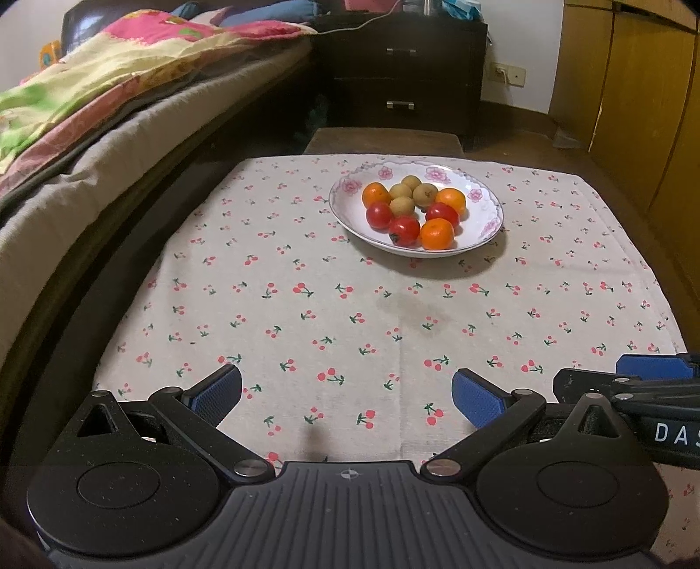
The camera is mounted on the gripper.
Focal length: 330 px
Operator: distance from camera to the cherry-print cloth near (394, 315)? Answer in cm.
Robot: 27.2 centimetres.
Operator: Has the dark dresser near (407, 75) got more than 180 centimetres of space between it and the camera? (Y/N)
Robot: N.
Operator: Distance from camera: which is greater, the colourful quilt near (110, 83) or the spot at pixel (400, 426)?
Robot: The colourful quilt near (110, 83).
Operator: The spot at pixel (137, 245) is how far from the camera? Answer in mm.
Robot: 293 millimetres.
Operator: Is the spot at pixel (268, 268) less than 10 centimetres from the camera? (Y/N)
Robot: N.
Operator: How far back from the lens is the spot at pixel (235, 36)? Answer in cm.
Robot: 46.3 centimetres.
